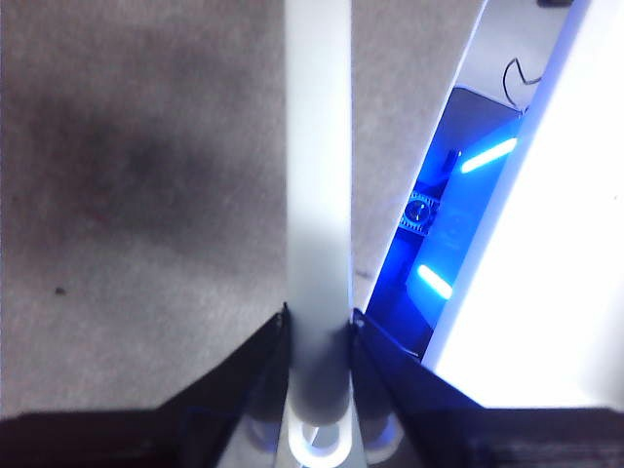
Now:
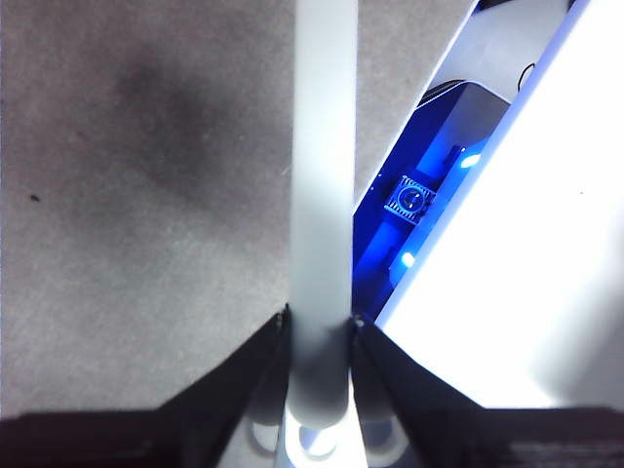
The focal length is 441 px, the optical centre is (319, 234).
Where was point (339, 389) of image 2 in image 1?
moved
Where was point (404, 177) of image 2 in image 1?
hidden
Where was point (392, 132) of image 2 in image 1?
[415, 165]
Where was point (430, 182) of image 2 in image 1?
[432, 191]
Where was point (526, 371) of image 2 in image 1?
[591, 387]
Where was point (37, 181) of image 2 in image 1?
[61, 272]
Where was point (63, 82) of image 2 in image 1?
[75, 167]
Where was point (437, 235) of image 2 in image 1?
[476, 261]
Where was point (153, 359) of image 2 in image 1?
hidden
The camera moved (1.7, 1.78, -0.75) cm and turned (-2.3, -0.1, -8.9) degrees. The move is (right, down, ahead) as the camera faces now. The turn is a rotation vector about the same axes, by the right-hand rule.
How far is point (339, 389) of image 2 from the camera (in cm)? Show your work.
Match in image 1: it moved, so can't triangulate
Estimated depth ≈ 12.1 cm
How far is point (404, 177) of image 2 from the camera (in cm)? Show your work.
Match in image 1: hidden, so can't triangulate
Estimated depth ≈ 83.1 cm
